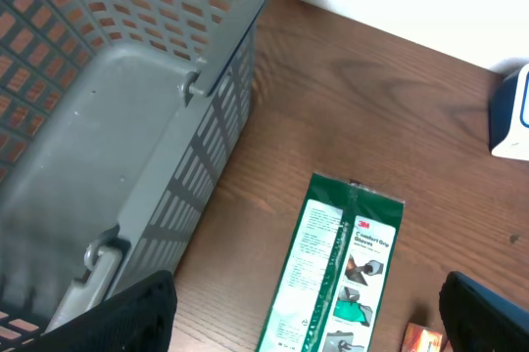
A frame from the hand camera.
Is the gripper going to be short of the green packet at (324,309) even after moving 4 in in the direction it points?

yes

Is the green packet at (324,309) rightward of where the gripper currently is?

yes

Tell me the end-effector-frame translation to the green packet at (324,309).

0.9 in to the right; 10.1 in down; 8.5 in forward

